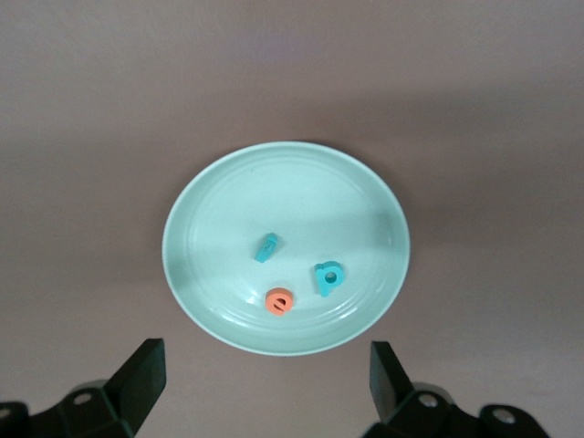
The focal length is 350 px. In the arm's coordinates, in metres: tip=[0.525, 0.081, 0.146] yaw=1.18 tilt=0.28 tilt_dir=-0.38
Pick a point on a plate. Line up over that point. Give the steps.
Plate: at (303, 193)
Spot straight below the gripper: (278, 224)
Error right in the image ~ 0.021 m
Error up in the image ~ 0.027 m
Image right, in the arm's axes = (cos(yaw), sin(yaw)) = (cos(1.18), sin(1.18)) = (0.381, 0.925)
Image up, in the arm's axes = (-sin(yaw), cos(yaw)) = (-0.925, 0.381)
Move = error right * image right + error up * image up = 0.021 * (0.381, 0.925) + 0.027 * (-0.925, 0.381) = (-0.017, 0.030) m
Goal = tip + move = (0.525, 0.081) + (-0.017, 0.030) = (0.508, 0.111) m
Distance to move = sqrt((-0.017)**2 + 0.030**2) = 0.034 m
Lined up to begin with (within 0.02 m)? 0.034 >= 0.02, so no
